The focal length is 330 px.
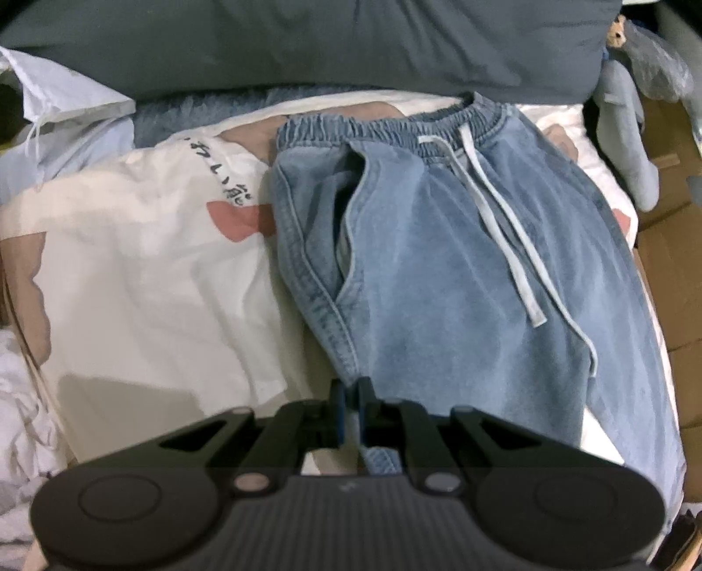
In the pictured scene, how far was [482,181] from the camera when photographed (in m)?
0.302

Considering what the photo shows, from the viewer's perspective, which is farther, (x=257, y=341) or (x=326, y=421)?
(x=257, y=341)

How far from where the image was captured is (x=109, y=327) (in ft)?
0.533

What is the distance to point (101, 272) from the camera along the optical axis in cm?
16.7

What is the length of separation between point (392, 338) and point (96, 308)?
0.197 meters

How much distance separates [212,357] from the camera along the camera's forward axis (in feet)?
0.621

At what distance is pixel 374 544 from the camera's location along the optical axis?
1.62 inches

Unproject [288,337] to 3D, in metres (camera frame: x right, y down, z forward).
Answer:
(-0.037, 0.024, 0.208)

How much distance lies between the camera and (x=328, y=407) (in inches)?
4.05

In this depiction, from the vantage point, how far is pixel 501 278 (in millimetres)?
274

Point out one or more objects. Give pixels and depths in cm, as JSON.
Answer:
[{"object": "plain slate-grey pillow", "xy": [306, 39], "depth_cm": 23.2}, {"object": "light blue denim drawstring trousers", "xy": [461, 272], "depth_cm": 25.9}]

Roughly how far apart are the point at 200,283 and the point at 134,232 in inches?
2.50

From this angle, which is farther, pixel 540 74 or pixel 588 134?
pixel 588 134

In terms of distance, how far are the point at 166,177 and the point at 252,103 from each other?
142 mm

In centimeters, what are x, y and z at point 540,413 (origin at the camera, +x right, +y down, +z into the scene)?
(16.8, 9.9, 23.3)

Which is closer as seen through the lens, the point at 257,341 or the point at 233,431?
the point at 233,431

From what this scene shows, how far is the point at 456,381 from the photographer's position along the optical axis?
0.224 m

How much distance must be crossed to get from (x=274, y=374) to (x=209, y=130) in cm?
23.2
